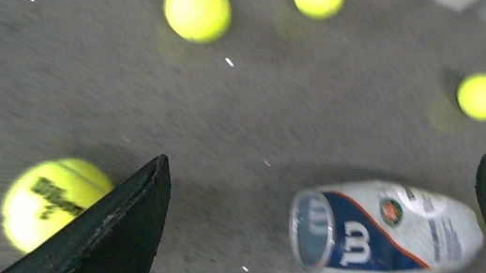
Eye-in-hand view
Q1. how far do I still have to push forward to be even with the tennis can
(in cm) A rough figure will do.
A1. 15 cm ahead.

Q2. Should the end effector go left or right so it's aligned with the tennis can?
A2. Right, that's it.

